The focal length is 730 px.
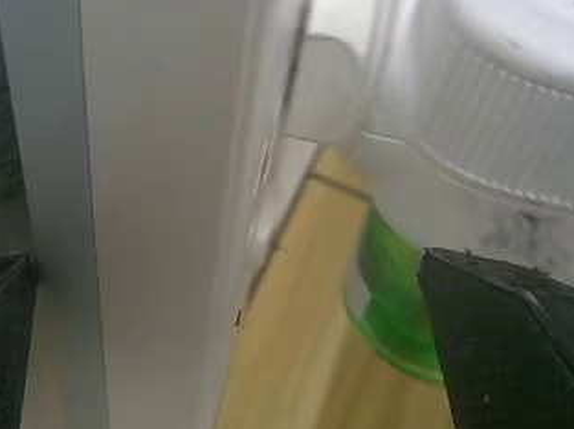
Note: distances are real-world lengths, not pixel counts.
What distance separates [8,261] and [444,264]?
2.10 inches

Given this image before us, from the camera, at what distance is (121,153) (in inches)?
3.15

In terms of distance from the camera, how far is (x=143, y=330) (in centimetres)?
10.4

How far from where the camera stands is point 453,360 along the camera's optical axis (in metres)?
0.092

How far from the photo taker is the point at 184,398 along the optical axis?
12.2cm

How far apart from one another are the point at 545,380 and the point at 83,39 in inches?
2.20

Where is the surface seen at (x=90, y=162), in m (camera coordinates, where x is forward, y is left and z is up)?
(0.080, 0.022, 0.006)

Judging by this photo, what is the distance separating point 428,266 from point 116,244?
0.132ft

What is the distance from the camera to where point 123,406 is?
120mm

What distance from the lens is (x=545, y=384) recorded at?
7.3cm

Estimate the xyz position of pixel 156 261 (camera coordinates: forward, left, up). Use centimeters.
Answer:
(9.3, 1.7, -0.6)

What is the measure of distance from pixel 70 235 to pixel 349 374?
0.316 m

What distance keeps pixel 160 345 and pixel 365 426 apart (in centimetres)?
27.5

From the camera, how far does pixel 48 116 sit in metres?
0.076

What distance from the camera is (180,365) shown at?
11.6cm

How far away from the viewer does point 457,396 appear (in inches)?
3.59

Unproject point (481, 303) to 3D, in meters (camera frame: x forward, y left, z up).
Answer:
(0.087, -0.022, -0.010)
